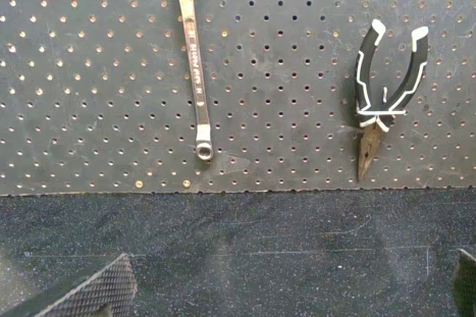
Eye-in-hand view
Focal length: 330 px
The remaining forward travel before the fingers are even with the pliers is 10 inches.
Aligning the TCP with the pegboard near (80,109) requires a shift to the left.
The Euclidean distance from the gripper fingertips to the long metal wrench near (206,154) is 11 inches.
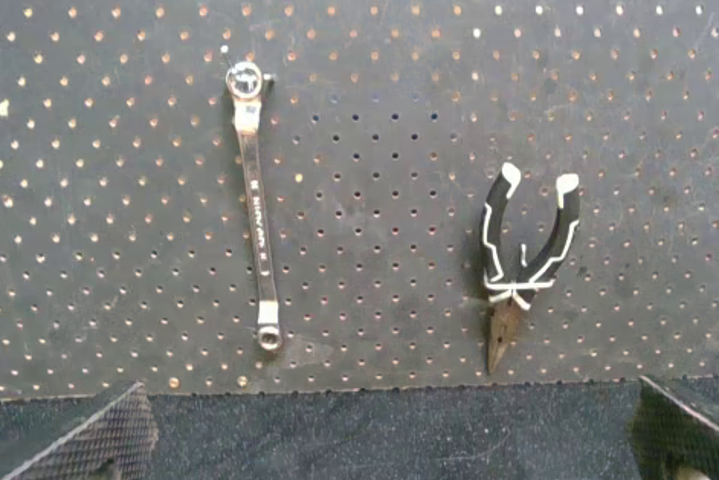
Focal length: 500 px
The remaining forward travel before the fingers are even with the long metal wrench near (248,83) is 9 inches.
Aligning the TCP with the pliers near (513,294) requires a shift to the right.
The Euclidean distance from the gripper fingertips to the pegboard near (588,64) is 12 inches.
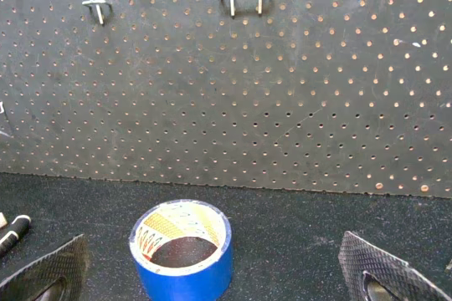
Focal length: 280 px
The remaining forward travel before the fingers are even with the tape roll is 6 inches.
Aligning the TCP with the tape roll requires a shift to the left.
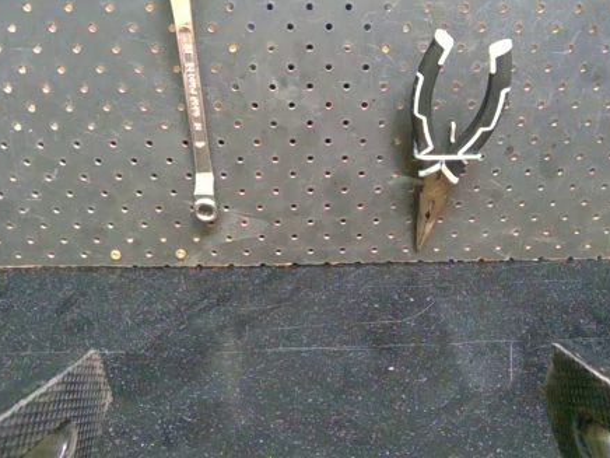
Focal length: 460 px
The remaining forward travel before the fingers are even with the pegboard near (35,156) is 9 inches.
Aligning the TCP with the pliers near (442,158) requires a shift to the right.
